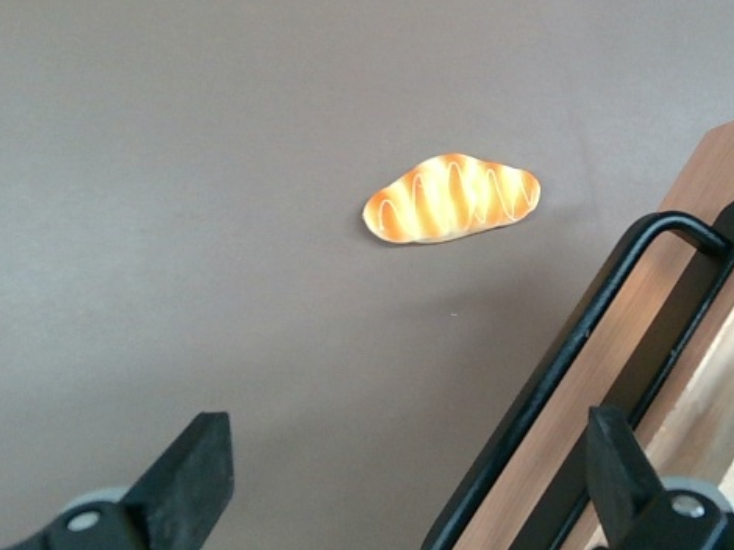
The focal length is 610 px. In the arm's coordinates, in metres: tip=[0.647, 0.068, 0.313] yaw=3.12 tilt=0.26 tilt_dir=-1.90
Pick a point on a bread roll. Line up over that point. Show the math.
Bread roll: at (455, 196)
Going straight down, the gripper lands at: (402, 295)
Offset right in the image ≈ 0.039 m
Offset up in the image ≈ 0.075 m
Image right, in the arm's axes = (cos(yaw), sin(yaw)) = (cos(3.12), sin(3.12)) = (-1.000, 0.022)
Image up, in the arm's axes = (-sin(yaw), cos(yaw)) = (-0.022, -1.000)
Move = offset right × image right + offset up × image up = 0.039 × (-1.000, 0.022) + 0.075 × (-0.022, -1.000) = (-0.041, -0.074) m
Target = tip + move = (0.647, 0.068) + (-0.041, -0.074) = (0.606, -0.006) m
Length of the move = √((-0.041)² + (-0.074)²) = 0.085 m
Lined up to begin with (within 0.02 m)? 0.085 ≥ 0.02, so no
